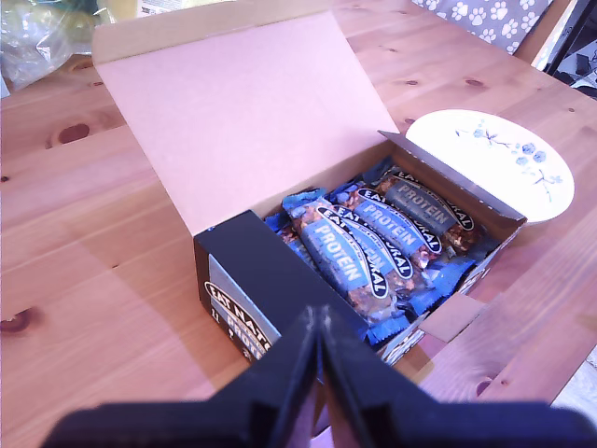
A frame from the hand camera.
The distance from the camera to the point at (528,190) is 506 mm.
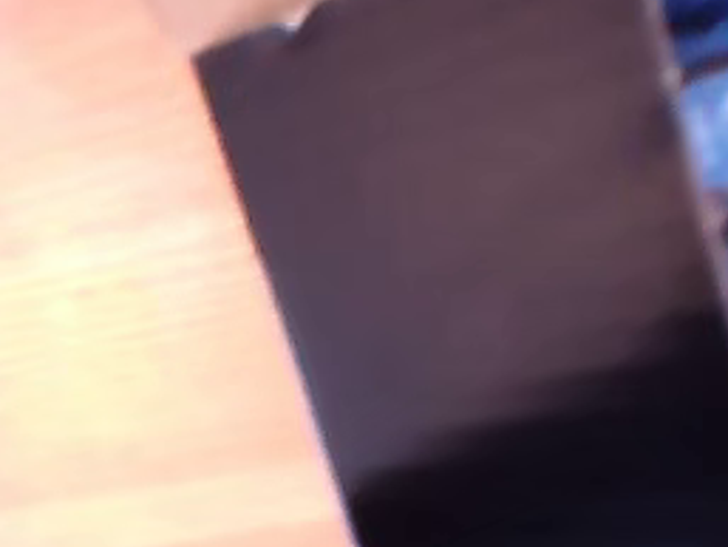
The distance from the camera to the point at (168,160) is 228 mm.
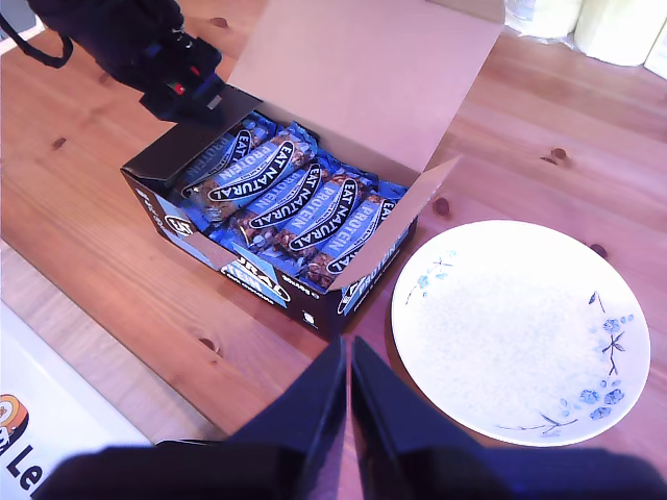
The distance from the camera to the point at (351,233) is 400 mm.
